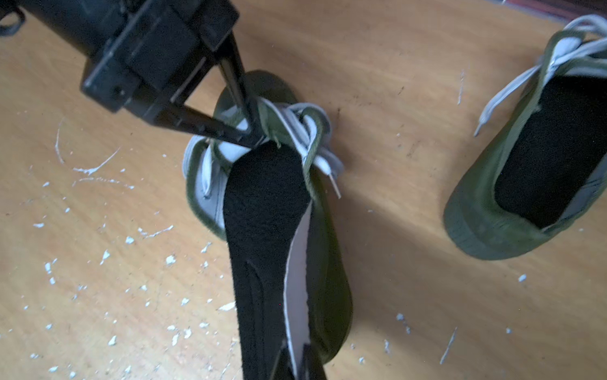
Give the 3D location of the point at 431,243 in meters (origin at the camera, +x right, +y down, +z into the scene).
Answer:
(0.118, 0.047, 0.257)

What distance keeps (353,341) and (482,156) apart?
0.181 metres

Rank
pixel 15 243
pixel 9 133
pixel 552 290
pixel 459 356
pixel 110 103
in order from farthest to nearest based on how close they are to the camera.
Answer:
pixel 9 133, pixel 15 243, pixel 552 290, pixel 459 356, pixel 110 103

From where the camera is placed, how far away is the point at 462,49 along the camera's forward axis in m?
0.354

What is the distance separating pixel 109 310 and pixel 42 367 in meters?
0.068

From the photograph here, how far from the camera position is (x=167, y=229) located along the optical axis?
10.57 inches

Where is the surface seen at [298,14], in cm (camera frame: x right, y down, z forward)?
(-0.9, -22.3, 39.0)

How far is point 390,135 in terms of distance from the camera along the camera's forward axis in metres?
0.307

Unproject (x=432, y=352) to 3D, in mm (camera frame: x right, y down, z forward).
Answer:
(104, 123, 221)

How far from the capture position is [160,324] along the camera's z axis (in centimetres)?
23.2

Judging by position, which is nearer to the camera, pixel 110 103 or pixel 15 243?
pixel 110 103

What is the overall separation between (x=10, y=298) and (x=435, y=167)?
439 mm

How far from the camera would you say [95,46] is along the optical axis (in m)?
0.110

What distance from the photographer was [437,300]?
23.7cm

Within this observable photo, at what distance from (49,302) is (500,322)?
1.335 ft

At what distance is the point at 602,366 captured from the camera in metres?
0.216

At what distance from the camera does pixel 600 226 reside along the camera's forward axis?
262 mm

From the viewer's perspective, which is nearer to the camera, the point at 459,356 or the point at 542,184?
the point at 459,356

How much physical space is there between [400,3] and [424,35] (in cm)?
6.2

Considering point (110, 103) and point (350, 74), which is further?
point (350, 74)

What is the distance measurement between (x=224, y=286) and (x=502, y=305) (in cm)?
24.1

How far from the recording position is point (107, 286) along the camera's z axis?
0.246 m

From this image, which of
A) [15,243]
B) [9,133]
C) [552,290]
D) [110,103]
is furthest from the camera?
[9,133]
